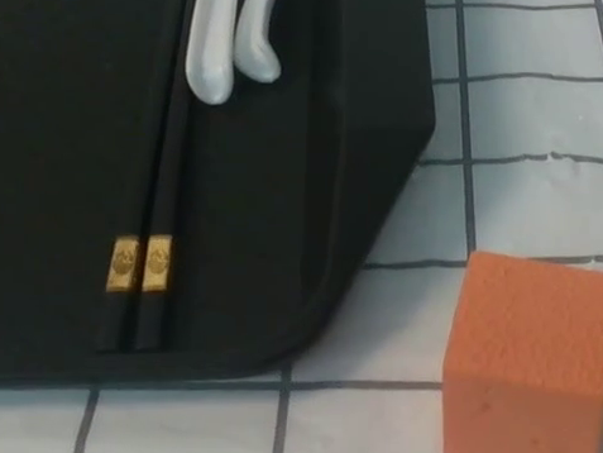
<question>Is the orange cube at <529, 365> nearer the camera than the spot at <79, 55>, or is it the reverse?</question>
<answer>the orange cube at <529, 365></answer>
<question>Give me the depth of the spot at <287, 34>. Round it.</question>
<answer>about 0.38m</answer>
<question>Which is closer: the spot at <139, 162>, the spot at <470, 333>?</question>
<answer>the spot at <470, 333></answer>
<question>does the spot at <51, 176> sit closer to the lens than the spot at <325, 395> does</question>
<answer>no</answer>
